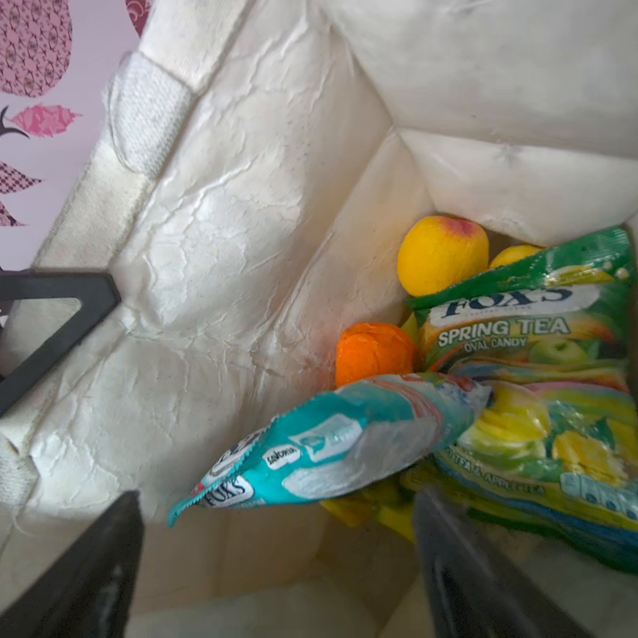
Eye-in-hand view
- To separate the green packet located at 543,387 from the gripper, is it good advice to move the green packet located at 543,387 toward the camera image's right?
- yes
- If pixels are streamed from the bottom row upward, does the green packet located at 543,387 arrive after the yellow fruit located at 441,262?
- no
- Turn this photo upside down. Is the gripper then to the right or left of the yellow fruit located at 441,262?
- right
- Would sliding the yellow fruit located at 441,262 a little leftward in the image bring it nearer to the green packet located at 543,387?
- no
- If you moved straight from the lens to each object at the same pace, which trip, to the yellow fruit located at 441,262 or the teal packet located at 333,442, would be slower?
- the yellow fruit
